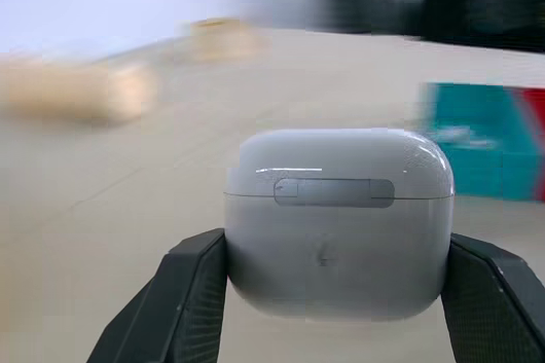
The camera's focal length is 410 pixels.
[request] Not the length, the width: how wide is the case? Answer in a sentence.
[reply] To fit around the case, the fingers should spread 50 millimetres.
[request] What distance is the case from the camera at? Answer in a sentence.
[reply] The camera sees the case at a depth of 89 millimetres.
